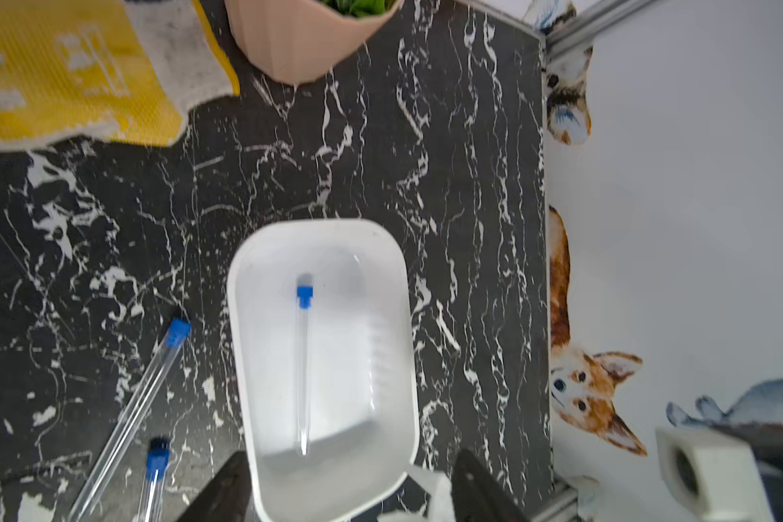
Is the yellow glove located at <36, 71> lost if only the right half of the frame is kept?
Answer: yes
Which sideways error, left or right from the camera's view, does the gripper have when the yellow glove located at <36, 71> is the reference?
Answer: right
